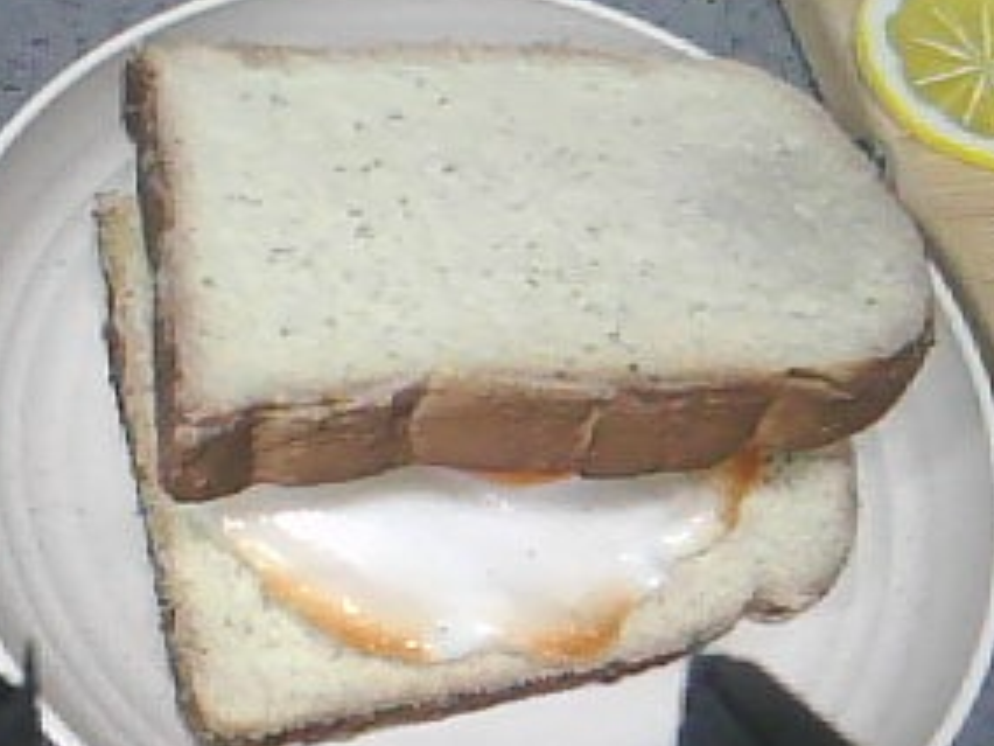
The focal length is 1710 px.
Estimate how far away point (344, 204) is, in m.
0.296
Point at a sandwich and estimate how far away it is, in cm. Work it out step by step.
Position in the image: (505, 348)
Edges: (119, 413), (924, 262)
Size in the image = sqrt((924 - 119)^2 + (413 - 262)^2) = 819 px
Actual size: about 14.4 cm
Distance = focal length * actual size / size in the image = 1710 * 14.4 / 819 = 30.1 cm
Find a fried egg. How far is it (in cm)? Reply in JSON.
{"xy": [421, 565], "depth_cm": 28.7}
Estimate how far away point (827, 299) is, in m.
0.293
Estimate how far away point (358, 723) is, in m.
0.283
